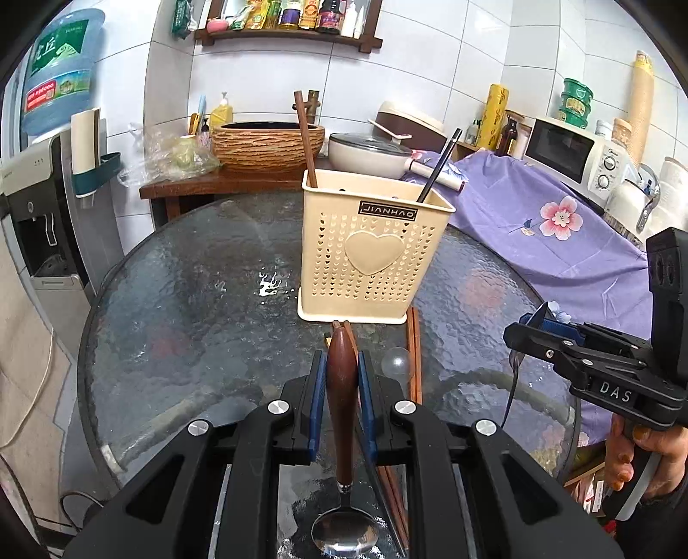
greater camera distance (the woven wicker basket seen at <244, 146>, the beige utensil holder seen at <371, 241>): The woven wicker basket
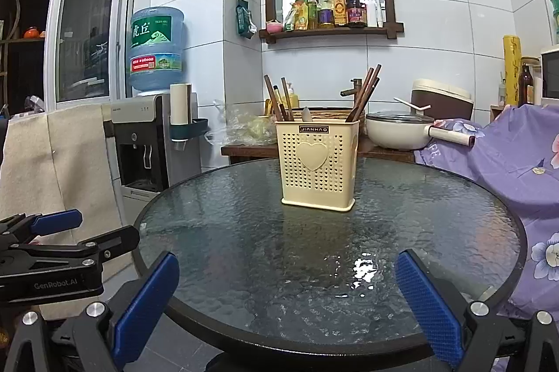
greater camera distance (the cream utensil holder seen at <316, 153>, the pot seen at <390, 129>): The pot
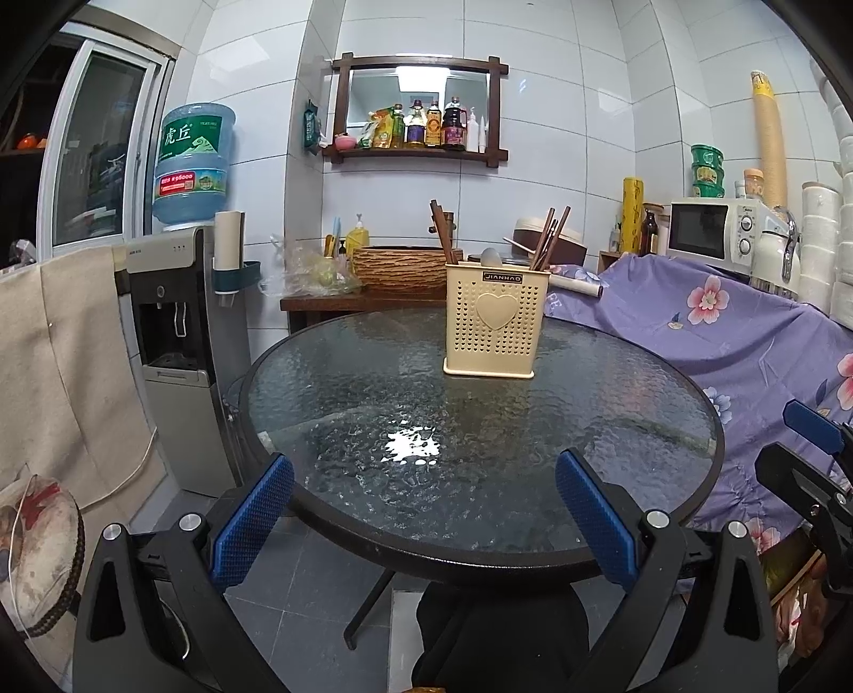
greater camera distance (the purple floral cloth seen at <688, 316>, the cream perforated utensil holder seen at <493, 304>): The purple floral cloth
